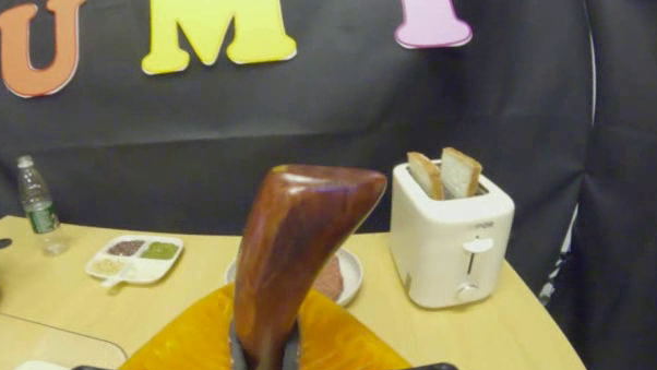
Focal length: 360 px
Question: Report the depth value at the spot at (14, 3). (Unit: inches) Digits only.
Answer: 20.6

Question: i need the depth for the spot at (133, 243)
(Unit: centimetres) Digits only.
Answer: 59.5

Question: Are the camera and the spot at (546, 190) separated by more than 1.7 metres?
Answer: No.

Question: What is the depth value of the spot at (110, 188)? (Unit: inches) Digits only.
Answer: 29.4

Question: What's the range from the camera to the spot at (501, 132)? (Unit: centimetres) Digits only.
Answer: 74.9

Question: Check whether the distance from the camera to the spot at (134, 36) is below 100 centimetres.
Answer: Yes.

